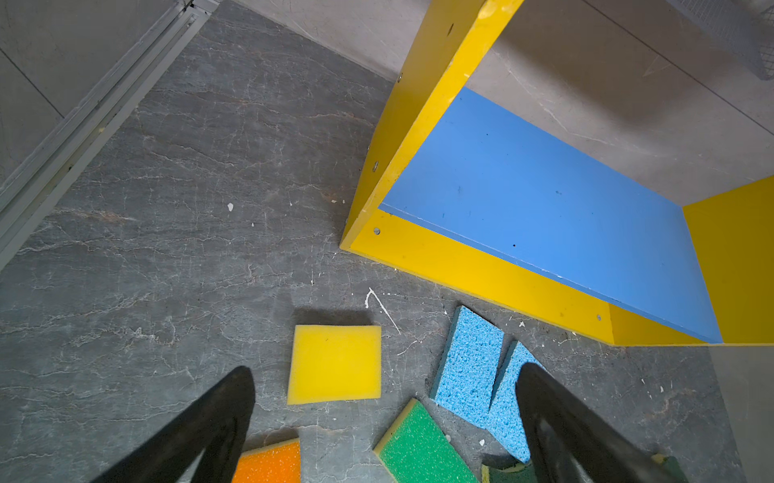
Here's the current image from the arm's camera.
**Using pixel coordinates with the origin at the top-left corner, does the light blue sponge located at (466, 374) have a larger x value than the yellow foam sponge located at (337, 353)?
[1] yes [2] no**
[1] yes

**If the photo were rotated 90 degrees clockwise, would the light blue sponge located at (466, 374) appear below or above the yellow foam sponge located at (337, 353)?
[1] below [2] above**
[1] below

